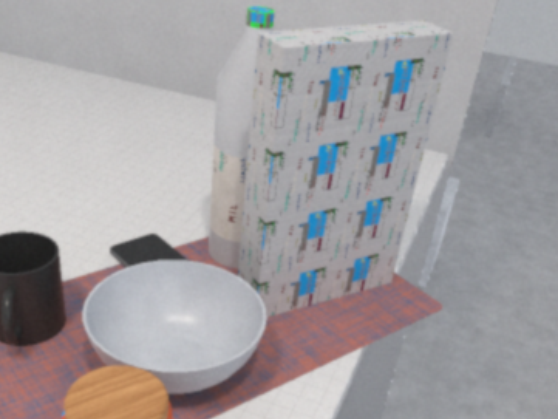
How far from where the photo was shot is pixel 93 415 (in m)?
0.51

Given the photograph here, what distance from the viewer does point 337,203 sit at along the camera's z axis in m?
0.78

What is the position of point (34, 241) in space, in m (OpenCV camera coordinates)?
(-0.272, 0.036, 0.747)

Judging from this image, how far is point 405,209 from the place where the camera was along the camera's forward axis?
84.3cm

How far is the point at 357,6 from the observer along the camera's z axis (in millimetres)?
1243

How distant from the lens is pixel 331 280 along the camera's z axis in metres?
0.83

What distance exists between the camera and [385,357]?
1.53 m

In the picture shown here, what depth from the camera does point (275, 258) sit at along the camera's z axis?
76.7 centimetres

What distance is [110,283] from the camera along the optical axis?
2.379 feet

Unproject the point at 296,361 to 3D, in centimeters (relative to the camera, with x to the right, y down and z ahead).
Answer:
(1.9, 16.8, 74.2)

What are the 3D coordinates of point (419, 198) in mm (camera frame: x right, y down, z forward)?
(225, -14, 1124)

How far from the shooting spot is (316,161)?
0.73 m
